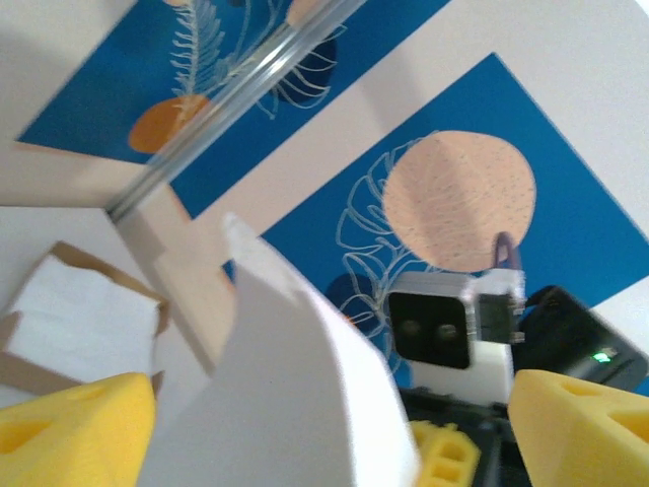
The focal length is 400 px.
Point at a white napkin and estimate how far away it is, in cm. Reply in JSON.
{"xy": [86, 329], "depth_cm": 57.6}
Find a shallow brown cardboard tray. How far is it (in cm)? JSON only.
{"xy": [21, 374], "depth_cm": 46.8}
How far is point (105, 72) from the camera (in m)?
0.54
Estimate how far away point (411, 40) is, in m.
0.67
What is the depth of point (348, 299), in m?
0.72
